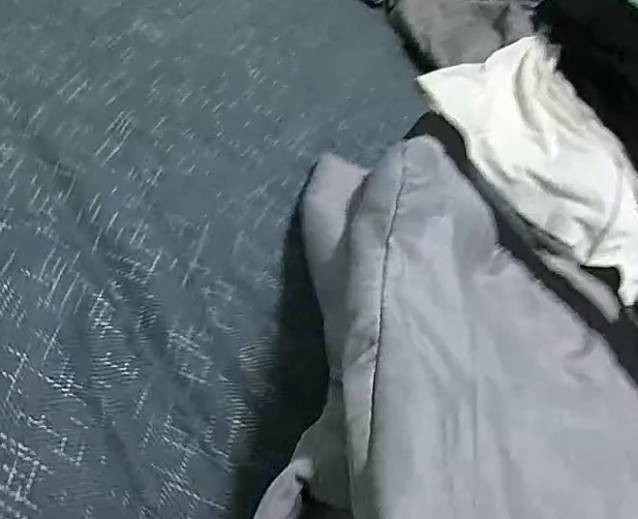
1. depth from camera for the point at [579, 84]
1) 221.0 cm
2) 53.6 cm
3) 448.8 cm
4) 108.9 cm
2
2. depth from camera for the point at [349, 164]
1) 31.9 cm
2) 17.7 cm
1
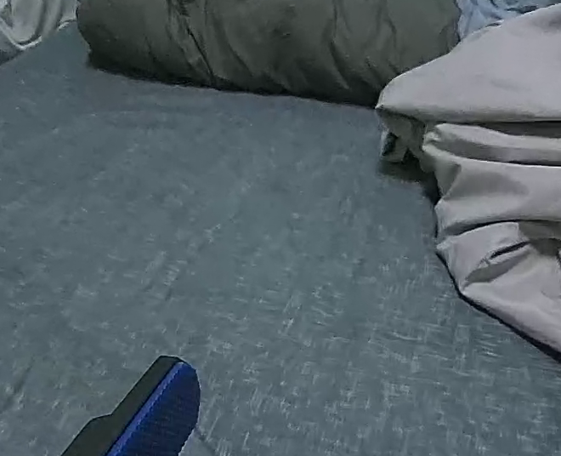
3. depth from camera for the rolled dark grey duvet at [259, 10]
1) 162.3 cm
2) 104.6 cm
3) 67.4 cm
3
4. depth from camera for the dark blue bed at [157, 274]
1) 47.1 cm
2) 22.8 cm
1
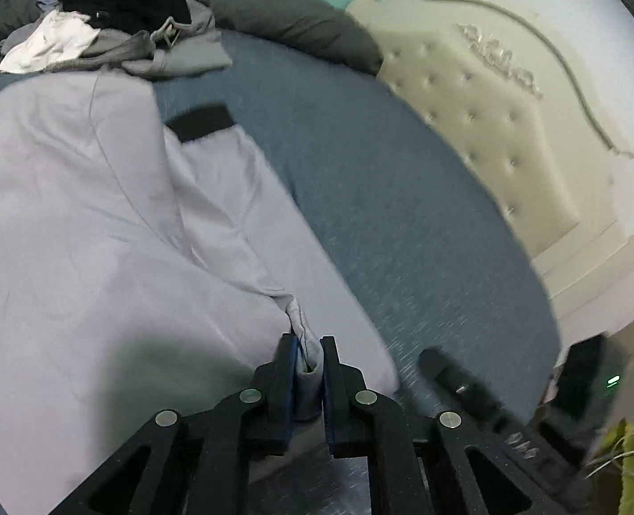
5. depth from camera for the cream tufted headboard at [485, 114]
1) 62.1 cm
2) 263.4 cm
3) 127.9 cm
1
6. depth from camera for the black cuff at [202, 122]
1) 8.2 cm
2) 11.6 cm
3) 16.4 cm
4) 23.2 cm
4
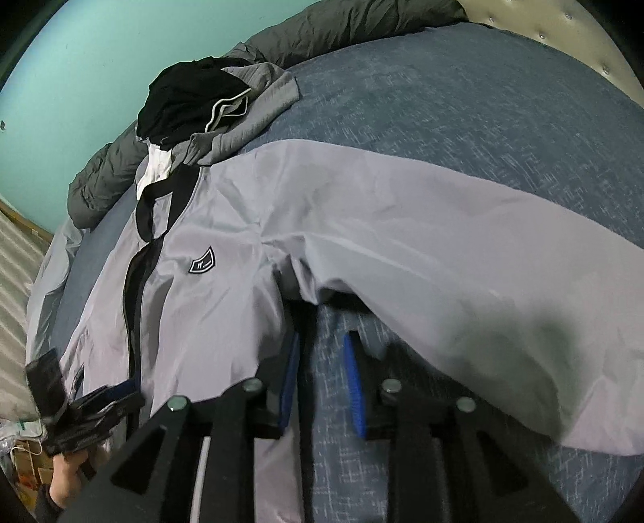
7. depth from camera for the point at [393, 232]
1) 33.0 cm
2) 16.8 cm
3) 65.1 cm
2
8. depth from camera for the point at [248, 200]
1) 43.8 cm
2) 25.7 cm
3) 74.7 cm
2
